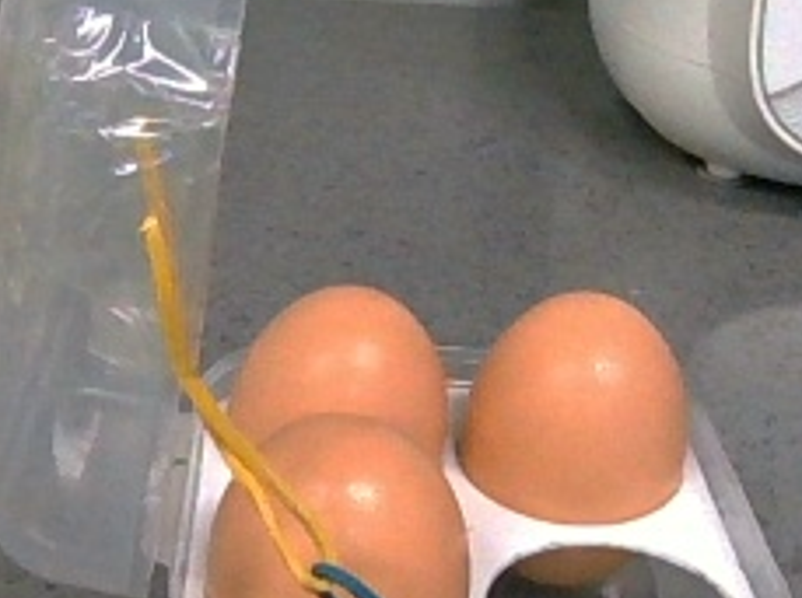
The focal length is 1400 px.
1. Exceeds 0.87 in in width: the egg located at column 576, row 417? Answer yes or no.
Yes.
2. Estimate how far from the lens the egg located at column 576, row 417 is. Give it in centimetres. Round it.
I'd estimate 25 cm.
